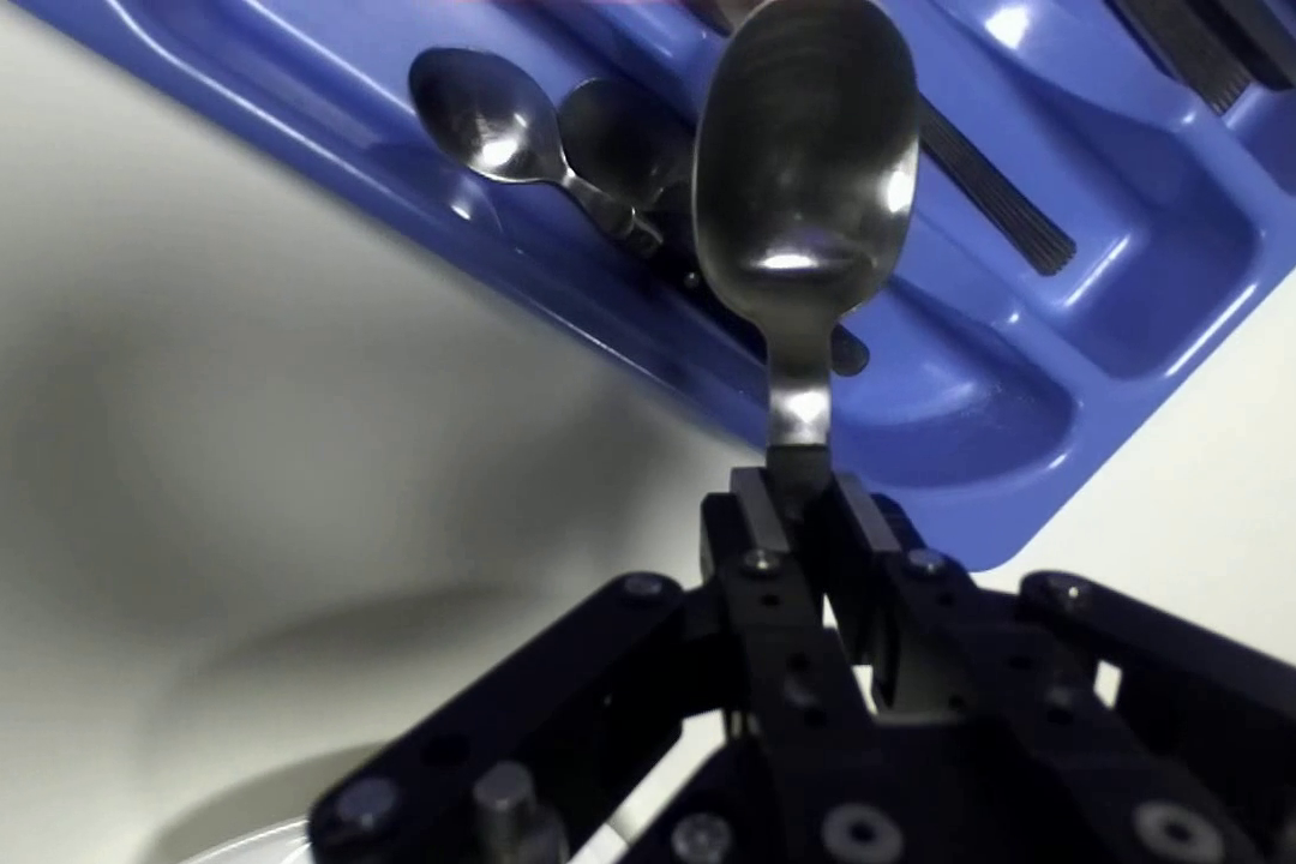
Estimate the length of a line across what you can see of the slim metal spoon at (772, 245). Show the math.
Actual size ≈ 3.9 cm
Edge pixels: (696, 240), (897, 255)
Apparent size = √((897 − 696)² + (255 − 240)²) = 202 px
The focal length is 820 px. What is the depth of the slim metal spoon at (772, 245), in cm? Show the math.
Depth = focal length × actual size / apparent size = 820 × 3.9 / 202 = 15.8 cm
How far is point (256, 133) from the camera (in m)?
0.185
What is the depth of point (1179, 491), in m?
0.350
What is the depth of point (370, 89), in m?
0.218
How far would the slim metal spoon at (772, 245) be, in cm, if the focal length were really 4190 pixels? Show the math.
Depth = focal length × actual size / apparent size = 4190 × 3.9 / 202 = 80.9 cm
